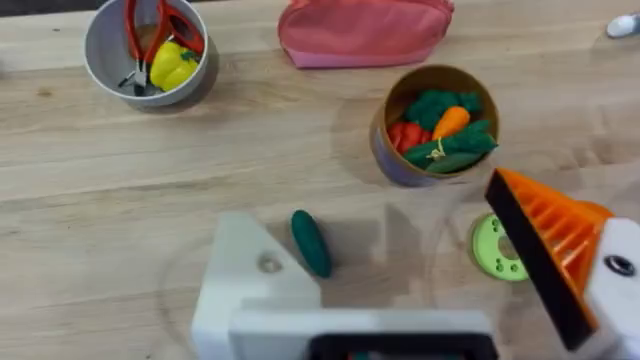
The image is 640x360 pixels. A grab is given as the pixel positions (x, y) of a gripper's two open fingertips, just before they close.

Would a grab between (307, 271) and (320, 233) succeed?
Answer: No

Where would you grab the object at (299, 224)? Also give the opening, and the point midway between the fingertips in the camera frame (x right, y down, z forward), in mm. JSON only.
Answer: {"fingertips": [[292, 254], [329, 236]], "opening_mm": 54, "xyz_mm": [-8, 82, 483]}

